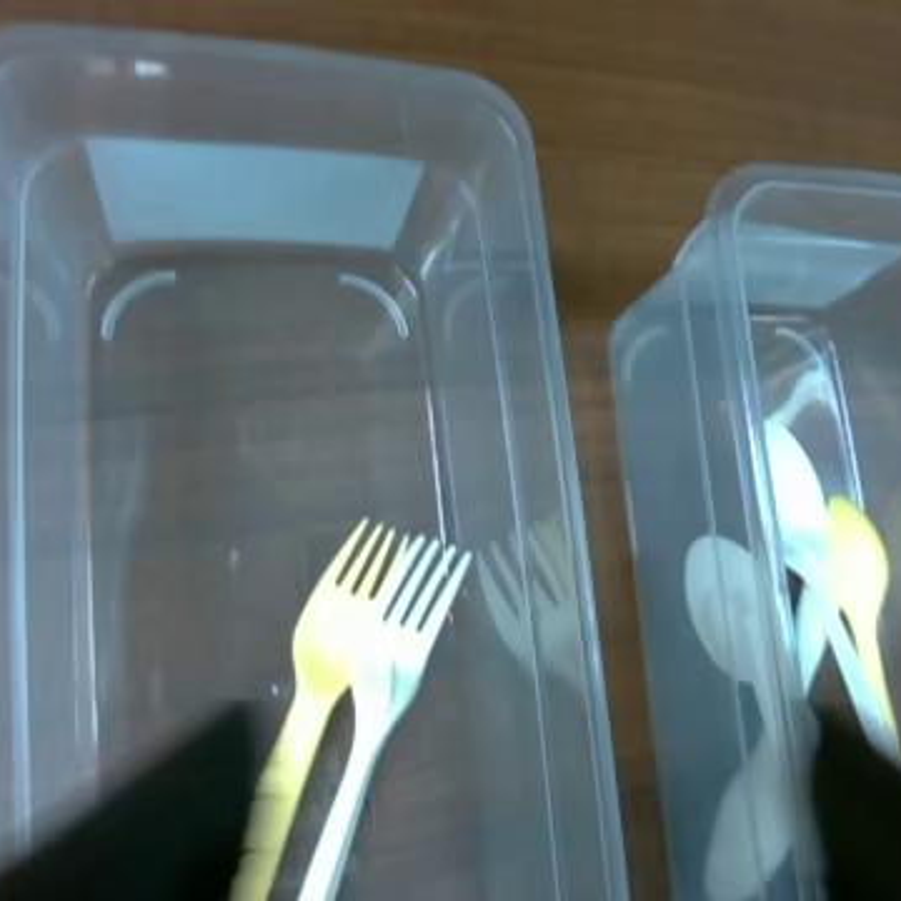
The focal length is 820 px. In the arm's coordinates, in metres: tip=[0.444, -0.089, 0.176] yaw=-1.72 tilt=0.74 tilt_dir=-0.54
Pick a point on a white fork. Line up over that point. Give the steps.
White fork: at (389, 674)
Where the gripper would land: (346, 669)
Error right in the picture: about 0.013 m
Error up in the picture: about -0.002 m
Picture right, in the arm's axes = (cos(yaw), sin(yaw)) = (cos(-1.72), sin(-1.72)) = (-0.149, -0.989)
Picture up, in the arm's axes = (-sin(yaw), cos(yaw)) = (0.989, -0.149)
Move = error right * picture right + error up * picture up = 0.013 * (-0.149, -0.989) + (-0.002) * (0.989, -0.149) = (-0.004, -0.013) m
Target = tip + move = (0.444, -0.089) + (-0.004, -0.013) = (0.440, -0.102) m
Length of the move = sqrt((-0.004)^2 + (-0.013)^2) = 0.014 m
Lined up already (within 0.02 m)? 0.014 < 0.02, so yes
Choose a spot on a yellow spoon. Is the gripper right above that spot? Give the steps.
Yellow spoon: at (862, 574)
Where the gripper would land: (346, 669)
Error right in the picture: about 0.201 m
Error up in the picture: about 0.037 m
Picture right, in the arm's axes = (cos(yaw), sin(yaw)) = (cos(-1.72), sin(-1.72)) = (-0.149, -0.989)
Picture up, in the arm's axes = (-sin(yaw), cos(yaw)) = (0.989, -0.149)
Move = error right * picture right + error up * picture up = 0.201 * (-0.149, -0.989) + 0.037 * (0.989, -0.149) = (0.007, -0.204) m
Target = tip + move = (0.444, -0.089) + (0.007, -0.204) = (0.451, -0.293) m
Length of the move = sqrt(0.007^2 + (-0.204)^2) = 0.204 m
Lined up (within 0.02 m)? 0.204 >= 0.02, so no
